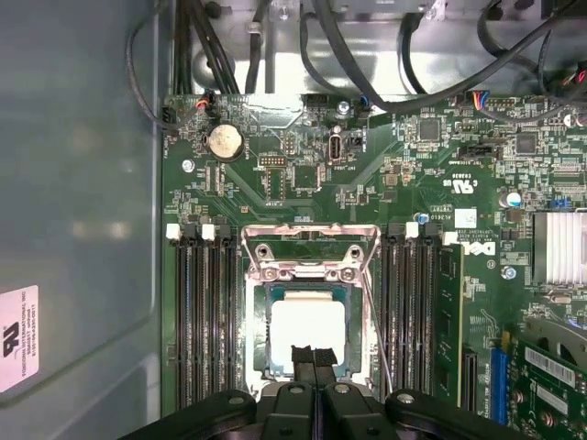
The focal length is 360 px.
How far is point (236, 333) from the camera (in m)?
0.22
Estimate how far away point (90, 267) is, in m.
0.15
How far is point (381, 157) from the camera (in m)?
0.22
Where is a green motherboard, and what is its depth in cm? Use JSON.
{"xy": [308, 205], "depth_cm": 22.3}
